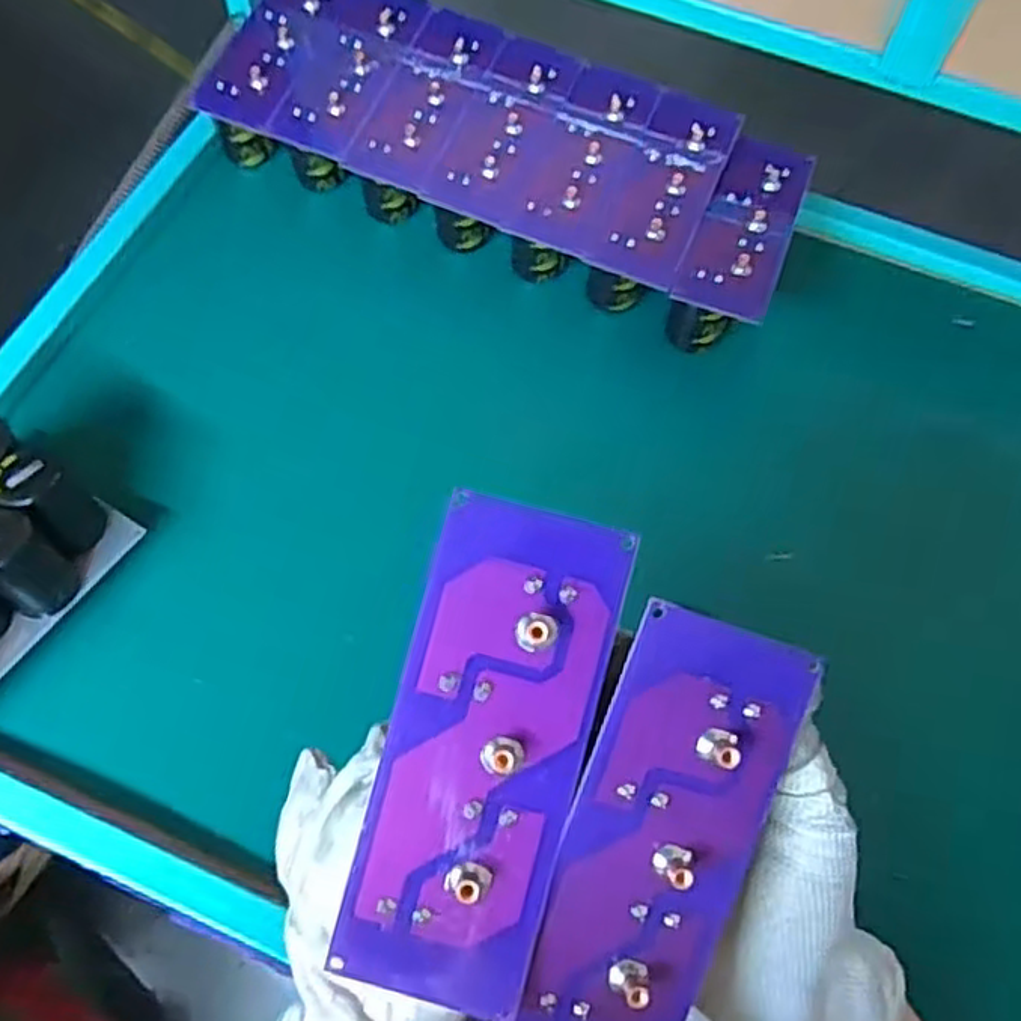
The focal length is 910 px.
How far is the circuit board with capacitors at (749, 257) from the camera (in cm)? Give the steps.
Edges: (775, 145), (694, 352)
True size ≈ 13.8 cm
Size in the image = √((775 - 694)² + (352 - 145)²) = 222 px
Distance = focal length · true size / size in the image = 910 · 13.8 / 222 = 56.6 cm
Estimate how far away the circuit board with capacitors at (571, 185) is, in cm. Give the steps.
Edges: (626, 74), (524, 278)
True size ≈ 14.4 cm
Size in the image = √((626 - 524)² + (278 - 74)²) = 228 px
Distance = focal length · true size / size in the image = 910 · 14.4 / 228 = 57.5 cm
